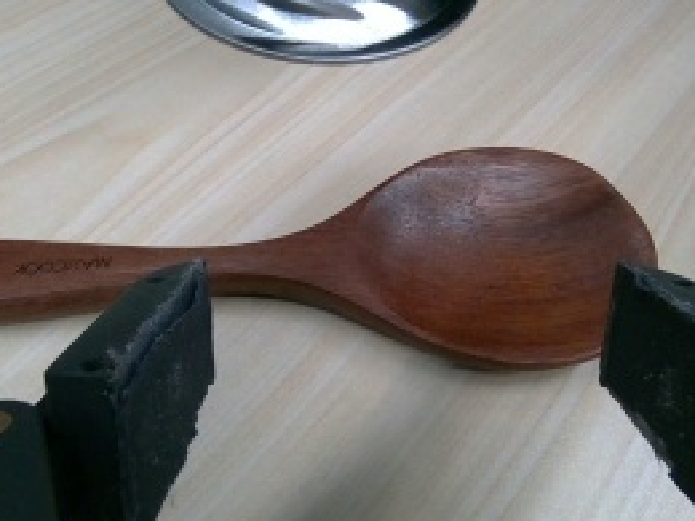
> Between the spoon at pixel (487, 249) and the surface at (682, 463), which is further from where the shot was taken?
The farther one is the spoon at pixel (487, 249).
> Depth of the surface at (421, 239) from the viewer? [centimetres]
Roughly 17.9 cm.
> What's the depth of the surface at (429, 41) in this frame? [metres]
Looks like 0.238 m.
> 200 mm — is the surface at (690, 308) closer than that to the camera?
Yes
